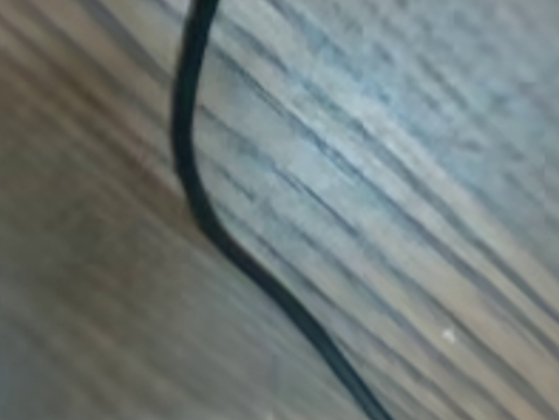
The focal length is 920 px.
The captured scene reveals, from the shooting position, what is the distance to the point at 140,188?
169 millimetres

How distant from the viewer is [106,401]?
6.98 inches

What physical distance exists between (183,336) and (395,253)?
4.4cm

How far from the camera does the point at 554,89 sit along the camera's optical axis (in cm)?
18.3

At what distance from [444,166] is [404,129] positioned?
0.036 ft

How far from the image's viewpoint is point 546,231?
18.9 cm

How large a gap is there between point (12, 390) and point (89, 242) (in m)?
0.033

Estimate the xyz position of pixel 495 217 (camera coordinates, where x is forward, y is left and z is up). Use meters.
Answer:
(0.186, -0.042, -0.002)

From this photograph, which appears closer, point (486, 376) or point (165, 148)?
point (165, 148)

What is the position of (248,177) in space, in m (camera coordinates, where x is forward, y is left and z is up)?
(0.173, 0.006, 0.006)

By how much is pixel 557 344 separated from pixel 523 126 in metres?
0.047

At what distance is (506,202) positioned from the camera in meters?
0.186

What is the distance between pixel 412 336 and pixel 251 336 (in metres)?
0.033

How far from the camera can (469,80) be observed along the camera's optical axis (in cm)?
17.9

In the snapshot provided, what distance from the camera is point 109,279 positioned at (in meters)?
0.172

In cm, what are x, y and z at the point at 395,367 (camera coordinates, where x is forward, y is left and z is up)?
(18.9, -2.3, -3.2)

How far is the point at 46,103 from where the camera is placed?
0.532 ft

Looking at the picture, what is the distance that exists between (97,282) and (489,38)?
0.086m

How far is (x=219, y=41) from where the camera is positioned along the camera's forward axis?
167 mm
